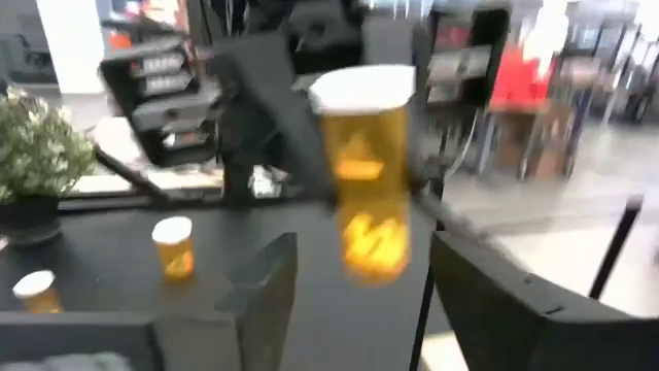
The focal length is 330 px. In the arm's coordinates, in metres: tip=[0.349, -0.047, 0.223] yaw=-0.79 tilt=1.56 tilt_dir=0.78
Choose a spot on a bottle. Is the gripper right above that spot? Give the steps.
Bottle: pixel (362, 175)
Going straight down, the gripper lands at: (363, 244)
Error right in the image ≈ -0.003 m
Error up in the image ≈ -0.011 m (as if seen from straight overhead; perspective puts the point's pixel above the landing spot)
Image right, in the arm's axes = (cos(yaw), sin(yaw)) = (cos(-0.79), sin(-0.79)) = (0.704, -0.710)
Image up, in the arm's axes = (-sin(yaw), cos(yaw)) = (0.710, 0.704)
Move = error right · image right + error up · image up = -0.003 · (0.704, -0.710) + (-0.011) · (0.710, 0.704) = (-0.010, -0.006) m
Target = tip + move = (0.349, -0.047) + (-0.010, -0.006) = (0.339, -0.053) m
Length of the move = √((-0.010)² + (-0.006)²) = 0.012 m
Lined up (within 0.02 m)? 0.012 < 0.02, so yes
